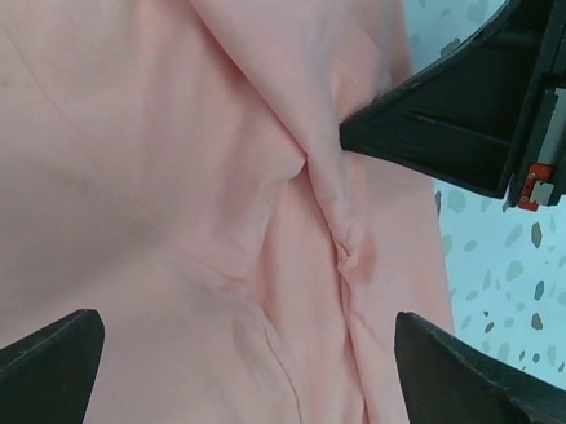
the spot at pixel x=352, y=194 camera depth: 26.2 cm
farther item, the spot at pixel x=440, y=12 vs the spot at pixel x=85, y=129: The spot at pixel x=440, y=12
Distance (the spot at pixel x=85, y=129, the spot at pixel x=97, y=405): 11.6 cm
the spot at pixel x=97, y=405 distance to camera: 21.0 cm
